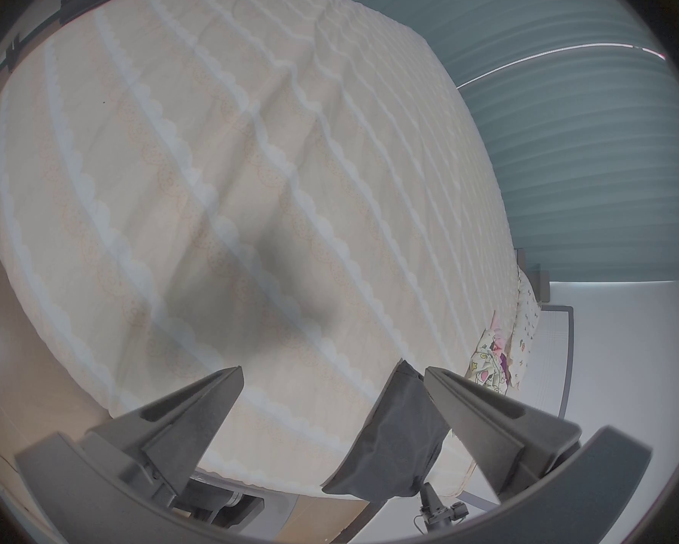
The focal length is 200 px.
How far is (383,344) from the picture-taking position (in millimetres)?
238

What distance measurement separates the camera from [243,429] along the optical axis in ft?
0.431

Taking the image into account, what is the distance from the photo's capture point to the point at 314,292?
18.1 centimetres

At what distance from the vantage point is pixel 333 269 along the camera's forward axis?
19.4cm

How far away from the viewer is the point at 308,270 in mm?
178

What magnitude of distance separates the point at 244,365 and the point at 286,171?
17.0cm

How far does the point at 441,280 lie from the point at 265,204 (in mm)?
315

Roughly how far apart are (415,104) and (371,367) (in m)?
0.501

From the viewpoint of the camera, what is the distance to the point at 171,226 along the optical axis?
110 millimetres

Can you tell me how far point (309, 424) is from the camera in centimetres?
17.0

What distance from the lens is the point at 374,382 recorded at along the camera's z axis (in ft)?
0.748

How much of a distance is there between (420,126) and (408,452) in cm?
60.1

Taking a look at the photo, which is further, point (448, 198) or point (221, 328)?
point (448, 198)

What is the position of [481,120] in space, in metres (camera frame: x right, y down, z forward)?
(0.930, -0.978, 0.923)

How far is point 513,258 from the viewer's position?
1011 millimetres

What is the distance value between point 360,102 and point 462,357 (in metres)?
0.560

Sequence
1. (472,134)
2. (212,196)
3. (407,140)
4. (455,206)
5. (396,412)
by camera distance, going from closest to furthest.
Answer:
(212,196) → (396,412) → (407,140) → (455,206) → (472,134)

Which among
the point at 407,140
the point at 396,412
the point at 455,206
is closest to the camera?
the point at 396,412

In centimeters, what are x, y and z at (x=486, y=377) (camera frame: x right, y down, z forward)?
(38.3, 26.9, 40.6)

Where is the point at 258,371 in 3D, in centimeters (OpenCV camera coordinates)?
(-6.7, 8.2, 14.6)

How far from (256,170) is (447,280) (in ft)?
1.176

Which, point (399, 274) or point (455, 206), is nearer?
point (399, 274)
